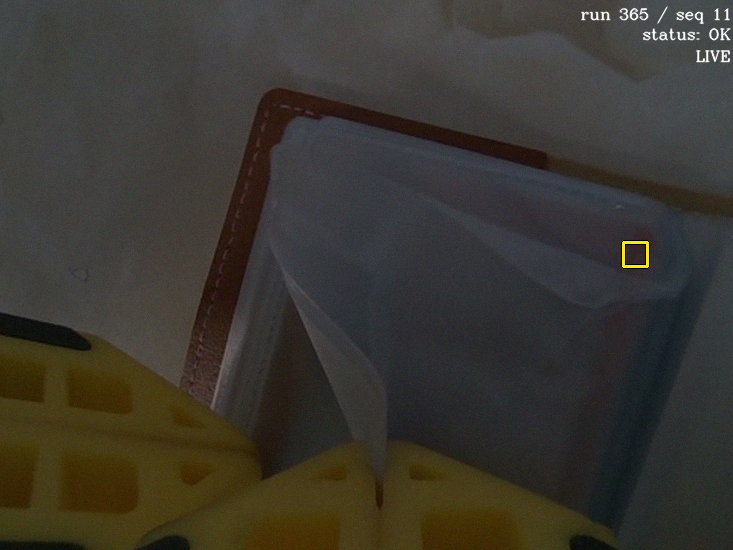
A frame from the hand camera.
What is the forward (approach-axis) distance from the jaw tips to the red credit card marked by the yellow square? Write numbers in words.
ten millimetres
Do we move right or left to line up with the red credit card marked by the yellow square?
right
